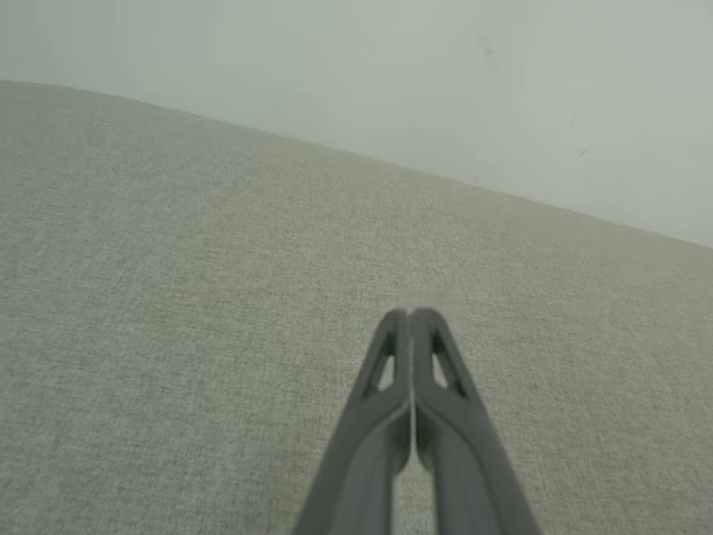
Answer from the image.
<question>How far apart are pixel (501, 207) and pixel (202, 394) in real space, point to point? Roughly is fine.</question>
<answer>29 cm.</answer>
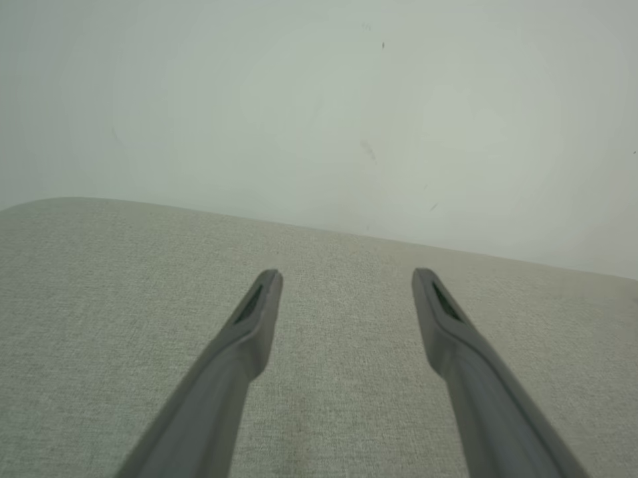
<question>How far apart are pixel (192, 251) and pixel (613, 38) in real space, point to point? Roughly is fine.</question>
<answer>77 cm.</answer>
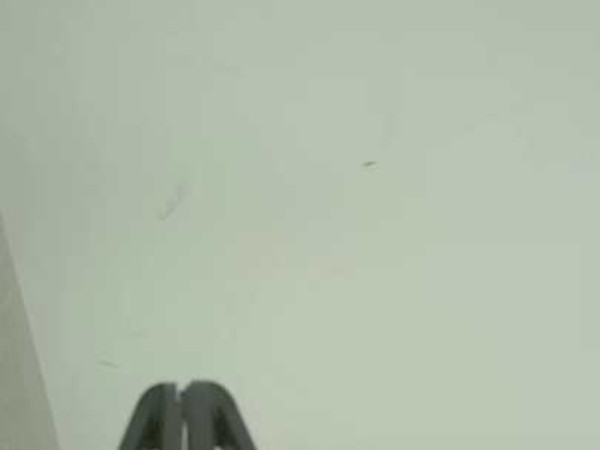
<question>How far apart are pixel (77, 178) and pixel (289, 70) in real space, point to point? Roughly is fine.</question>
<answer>19 cm.</answer>
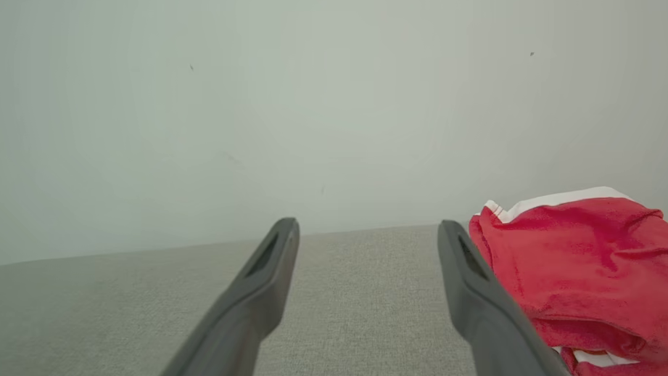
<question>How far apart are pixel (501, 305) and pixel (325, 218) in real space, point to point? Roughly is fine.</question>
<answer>63 cm.</answer>
